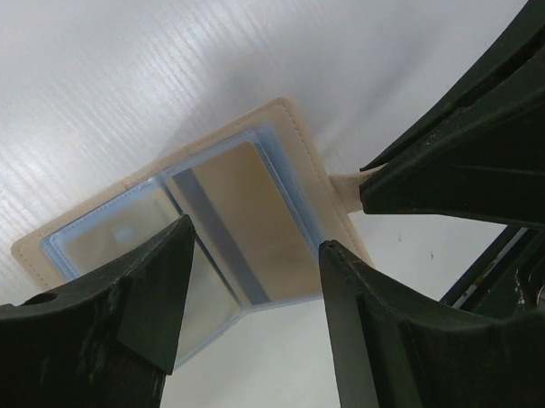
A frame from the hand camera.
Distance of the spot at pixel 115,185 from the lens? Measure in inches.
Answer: It's roughly 7.0 in from the lens.
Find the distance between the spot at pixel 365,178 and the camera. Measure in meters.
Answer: It's 0.144 m away.
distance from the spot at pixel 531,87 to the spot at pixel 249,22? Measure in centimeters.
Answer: approx 14.9 cm
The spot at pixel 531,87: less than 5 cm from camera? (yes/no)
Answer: no
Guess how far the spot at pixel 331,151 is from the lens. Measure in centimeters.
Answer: About 22.4 cm from the camera.
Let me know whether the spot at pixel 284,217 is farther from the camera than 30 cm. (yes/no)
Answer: no
